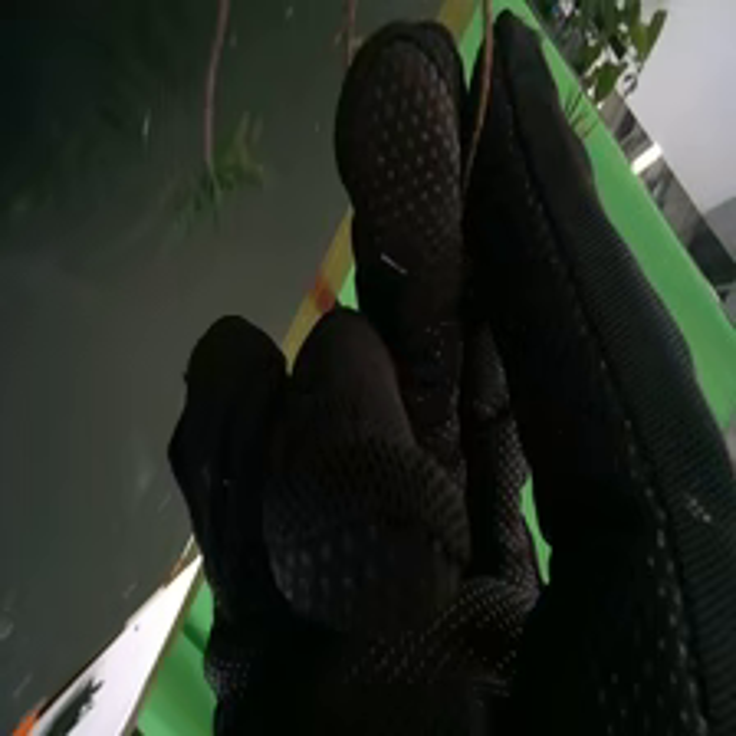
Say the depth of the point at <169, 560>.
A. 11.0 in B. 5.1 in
A
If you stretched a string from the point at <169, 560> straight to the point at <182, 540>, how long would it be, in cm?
1.2 cm
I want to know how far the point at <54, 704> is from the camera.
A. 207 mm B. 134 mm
A
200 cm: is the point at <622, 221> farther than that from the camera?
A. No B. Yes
A
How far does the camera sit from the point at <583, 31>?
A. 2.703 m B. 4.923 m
A
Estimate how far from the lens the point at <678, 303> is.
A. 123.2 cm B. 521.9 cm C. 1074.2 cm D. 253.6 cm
A
